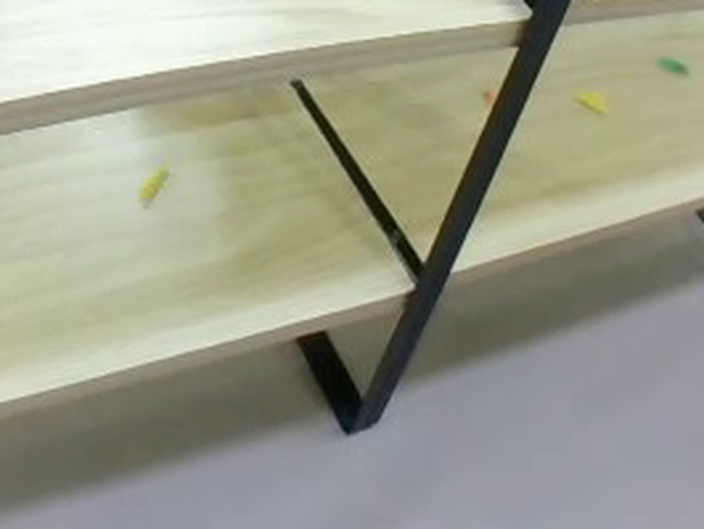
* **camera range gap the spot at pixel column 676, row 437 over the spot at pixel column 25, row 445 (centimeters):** 13
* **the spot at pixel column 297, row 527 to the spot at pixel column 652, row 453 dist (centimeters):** 27
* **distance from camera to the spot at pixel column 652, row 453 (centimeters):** 66
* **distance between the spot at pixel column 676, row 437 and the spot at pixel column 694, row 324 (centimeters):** 11
